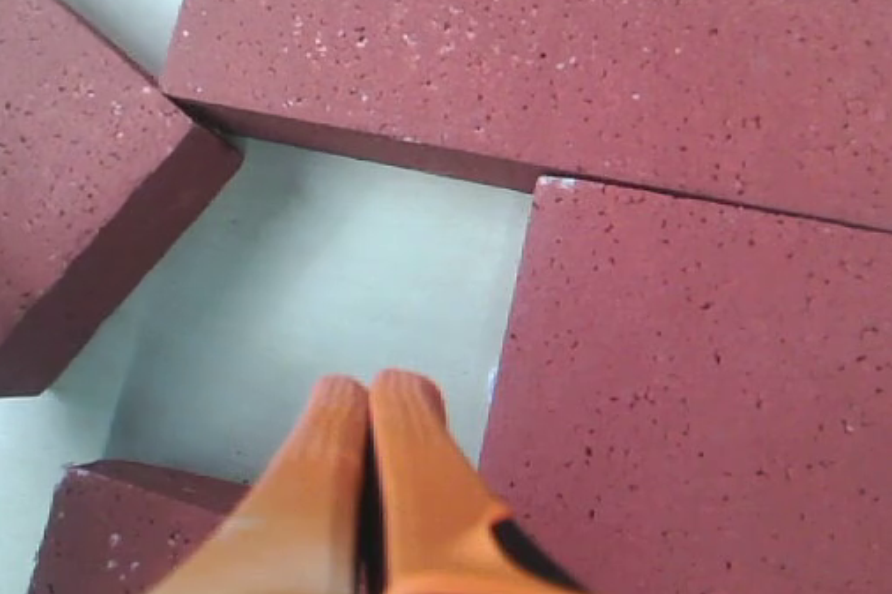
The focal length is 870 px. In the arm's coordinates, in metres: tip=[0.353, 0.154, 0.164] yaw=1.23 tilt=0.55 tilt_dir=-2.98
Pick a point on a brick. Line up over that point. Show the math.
Brick: at (9, 175)
Where the gripper would land: (497, 374)
Error right in the image ≈ -0.167 m
Error up in the image ≈ 0.062 m
Image right, in the arm's axes = (cos(yaw), sin(yaw)) = (cos(1.23), sin(1.23)) = (0.334, 0.942)
Image up, in the arm's axes = (-sin(yaw), cos(yaw)) = (-0.942, 0.334)
Move = error right × image right + error up × image up = -0.167 × (0.334, 0.942) + 0.062 × (-0.942, 0.334) = (-0.114, -0.137) m
Goal = tip + move = (0.353, 0.154) + (-0.114, -0.137) = (0.239, 0.017) m
Distance to move = √((-0.114)² + (-0.137)²) = 0.178 m
Lined up to begin with (within 0.02 m)? 0.178 ≥ 0.02, so no
